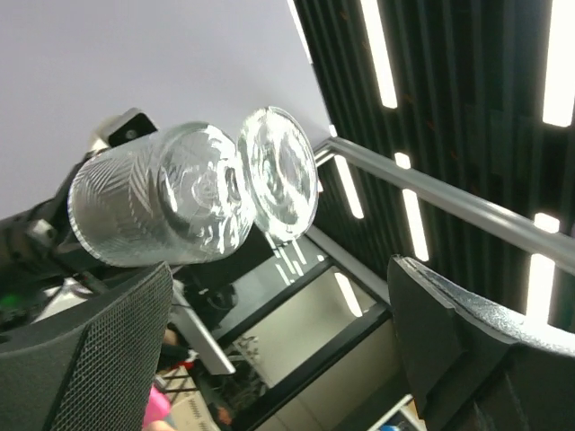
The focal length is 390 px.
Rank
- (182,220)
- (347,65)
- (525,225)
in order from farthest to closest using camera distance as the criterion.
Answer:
(347,65) → (525,225) → (182,220)

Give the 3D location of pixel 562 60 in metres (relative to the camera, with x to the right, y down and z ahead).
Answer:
(1.031, -0.580, 1.444)

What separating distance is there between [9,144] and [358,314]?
13.782 ft

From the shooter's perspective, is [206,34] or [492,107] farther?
[492,107]

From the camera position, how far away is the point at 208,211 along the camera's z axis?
17.8cm

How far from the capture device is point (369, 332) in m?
4.321

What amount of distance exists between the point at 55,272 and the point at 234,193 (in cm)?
19.0

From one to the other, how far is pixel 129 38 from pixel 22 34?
152 mm

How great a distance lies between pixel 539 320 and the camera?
2464 mm

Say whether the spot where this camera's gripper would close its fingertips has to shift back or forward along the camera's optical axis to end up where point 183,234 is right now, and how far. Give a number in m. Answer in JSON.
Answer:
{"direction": "forward", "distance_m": 0.028}

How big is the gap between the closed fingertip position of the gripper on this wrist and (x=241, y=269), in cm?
87.4

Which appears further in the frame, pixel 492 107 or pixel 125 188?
pixel 492 107

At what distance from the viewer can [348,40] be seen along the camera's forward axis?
97.31 inches

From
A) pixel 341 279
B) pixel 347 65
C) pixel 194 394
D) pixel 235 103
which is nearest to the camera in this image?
pixel 235 103

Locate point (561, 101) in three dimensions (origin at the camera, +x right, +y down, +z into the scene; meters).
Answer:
(1.092, -0.452, 1.535)

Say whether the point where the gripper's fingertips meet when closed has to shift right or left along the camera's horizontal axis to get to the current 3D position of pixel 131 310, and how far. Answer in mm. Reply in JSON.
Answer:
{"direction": "left", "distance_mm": 41}

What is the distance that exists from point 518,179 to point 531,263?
22.62 inches

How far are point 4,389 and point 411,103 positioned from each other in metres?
2.499

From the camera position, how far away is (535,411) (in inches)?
2.49

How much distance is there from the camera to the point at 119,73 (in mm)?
655

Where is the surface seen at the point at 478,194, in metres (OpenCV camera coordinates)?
(1.143, -0.126, 2.323)

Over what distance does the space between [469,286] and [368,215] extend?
1.166m

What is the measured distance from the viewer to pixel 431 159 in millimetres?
2489

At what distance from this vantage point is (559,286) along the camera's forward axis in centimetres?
228.0

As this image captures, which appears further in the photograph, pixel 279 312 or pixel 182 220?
pixel 279 312

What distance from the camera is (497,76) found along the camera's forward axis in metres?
1.783

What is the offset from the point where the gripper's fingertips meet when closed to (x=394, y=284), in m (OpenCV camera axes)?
(0.039, 0.005, -0.010)
